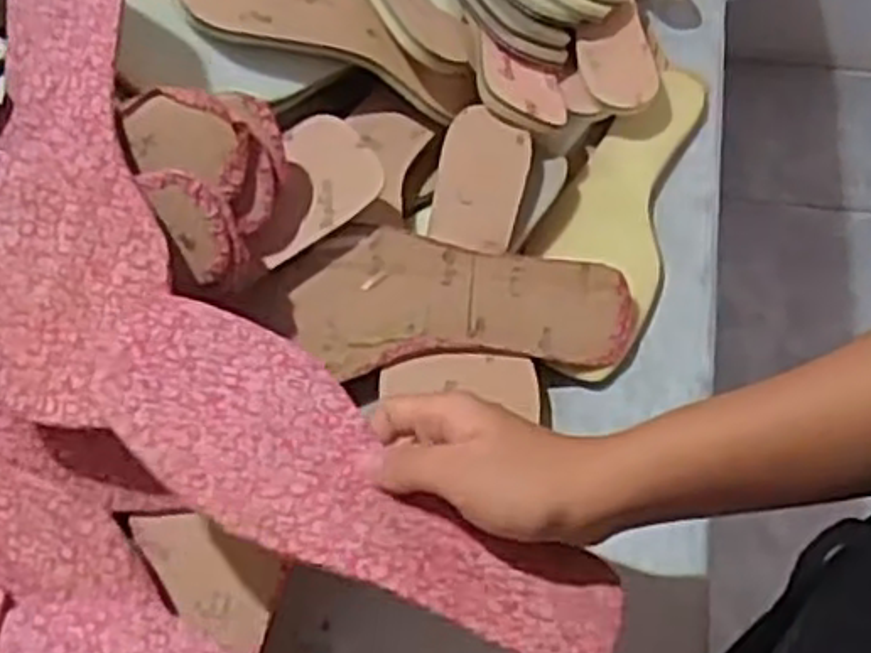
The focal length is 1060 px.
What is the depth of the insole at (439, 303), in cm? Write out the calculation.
Opposite edges: (242, 308), (632, 296)
True size ≈ 21.2 cm
Size in pixels = sqrt((632 - 242)^2 + (308 - 296)^2) = 390 px
Depth = focal length * true size / size in pixels = 1060 * 21.2 / 390 = 57.6 cm
